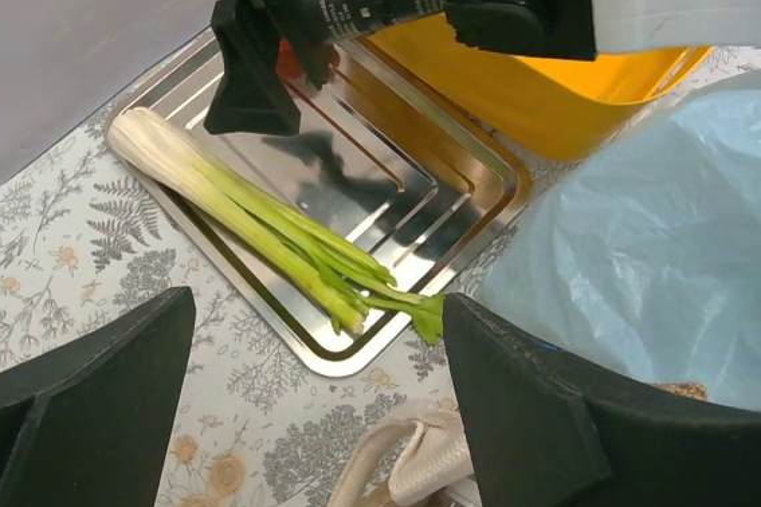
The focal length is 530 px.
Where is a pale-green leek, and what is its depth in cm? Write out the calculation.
Position in the image: (259, 212)
Opposite edges: (110, 131), (378, 307)
Size in pixels = sqrt((378 - 110)^2 + (307 - 131)^2) = 321 px
True size: about 28.2 cm
Distance from the camera = focal length * true size / size in pixels = 530 * 28.2 / 321 = 46.6 cm
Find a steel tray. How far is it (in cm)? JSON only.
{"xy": [438, 187], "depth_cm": 47.6}
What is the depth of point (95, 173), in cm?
51.0
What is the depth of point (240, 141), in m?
0.507
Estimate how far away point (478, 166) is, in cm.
47.8
